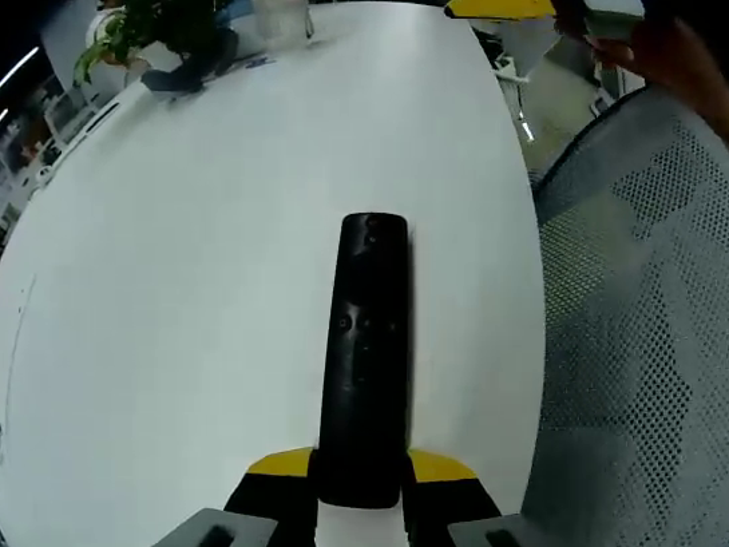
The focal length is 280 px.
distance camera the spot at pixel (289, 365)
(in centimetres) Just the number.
14
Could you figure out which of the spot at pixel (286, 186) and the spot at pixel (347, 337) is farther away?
spot at pixel (286, 186)
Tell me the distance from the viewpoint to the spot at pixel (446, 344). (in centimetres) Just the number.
14
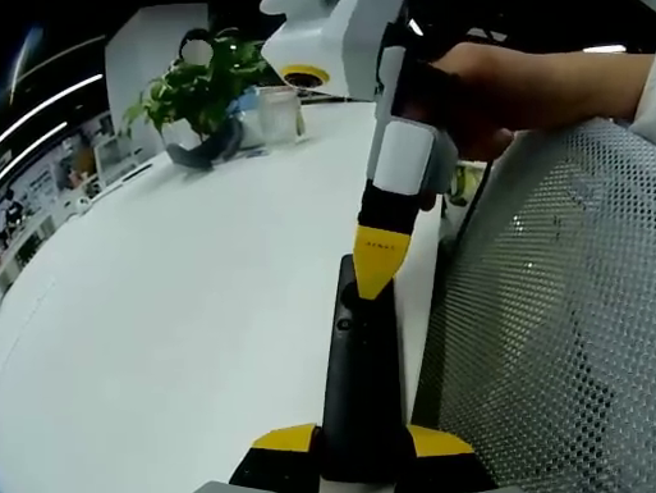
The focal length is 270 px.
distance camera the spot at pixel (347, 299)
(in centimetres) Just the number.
16
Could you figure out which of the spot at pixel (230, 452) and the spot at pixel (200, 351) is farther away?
spot at pixel (200, 351)
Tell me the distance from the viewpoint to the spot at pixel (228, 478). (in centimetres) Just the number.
9
